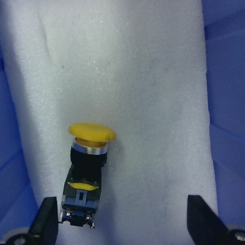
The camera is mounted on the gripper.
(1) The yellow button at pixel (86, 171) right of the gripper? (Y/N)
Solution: N
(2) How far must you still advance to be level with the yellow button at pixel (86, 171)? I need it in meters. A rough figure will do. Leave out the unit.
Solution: 0.04
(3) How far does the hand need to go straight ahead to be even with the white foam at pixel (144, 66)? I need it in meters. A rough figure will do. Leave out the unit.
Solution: 0.07
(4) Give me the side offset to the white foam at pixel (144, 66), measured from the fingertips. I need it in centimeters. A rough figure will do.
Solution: right: 2
